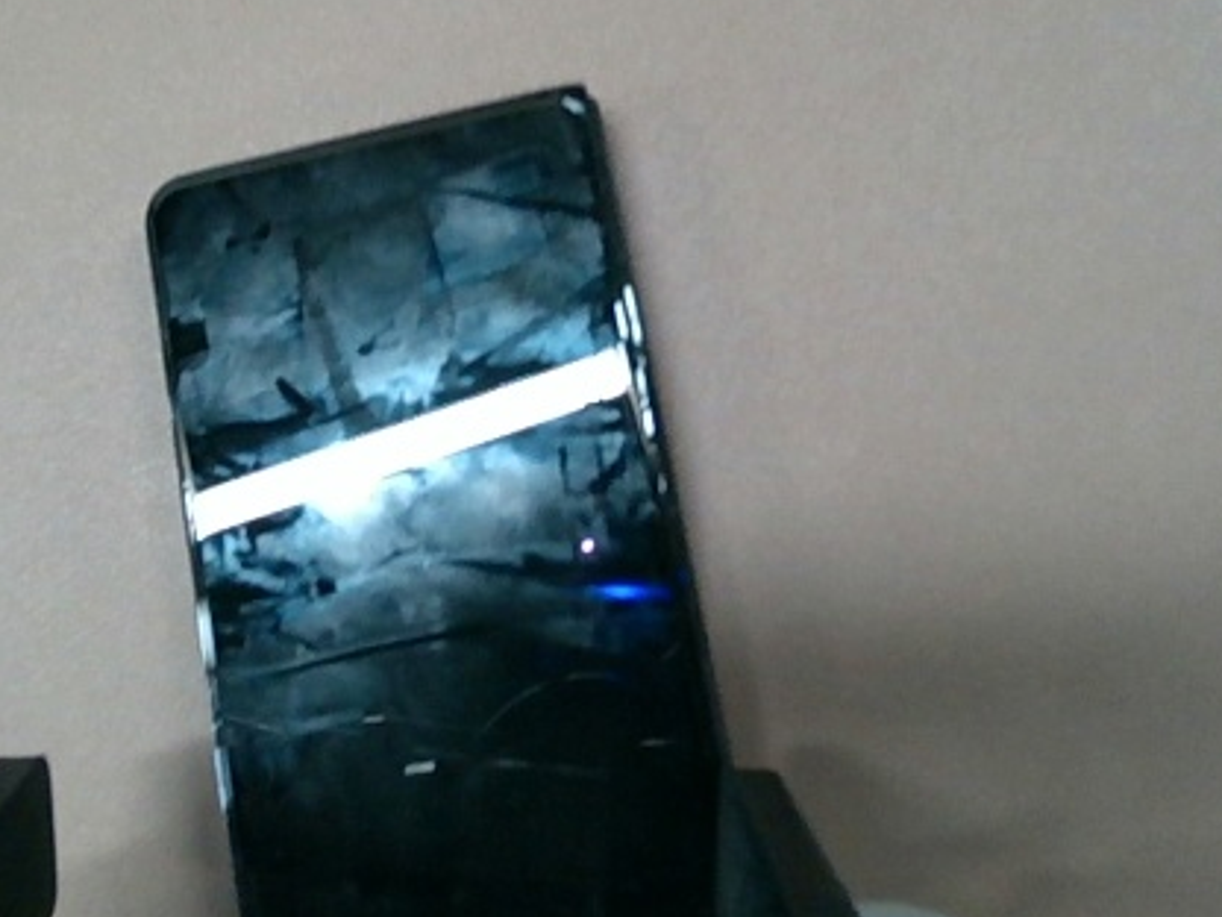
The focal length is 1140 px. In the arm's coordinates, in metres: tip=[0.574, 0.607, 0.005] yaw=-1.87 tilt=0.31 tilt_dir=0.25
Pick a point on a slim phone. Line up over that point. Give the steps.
Slim phone: pixel (474, 745)
Spot straight below the gripper: (396, 794)
Gap right in the image: about 0.012 m
Gap up in the image: about 0.007 m
Image right, in the arm's axes = (cos(yaw), sin(yaw)) = (cos(-1.87), sin(-1.87)) = (-0.295, -0.956)
Image up, in the arm's axes = (-sin(yaw), cos(yaw)) = (0.956, -0.295)
Move = gap right * image right + gap up * image up = 0.012 * (-0.295, -0.956) + 0.007 * (0.956, -0.295) = (0.003, -0.014) m
Goal = tip + move = (0.574, 0.607) + (0.003, -0.014) = (0.577, 0.593) m
Length of the move = sqrt(0.003^2 + (-0.014)^2) = 0.014 m
Lined up to begin with (within 0.02 m)? 0.014 < 0.02, so yes
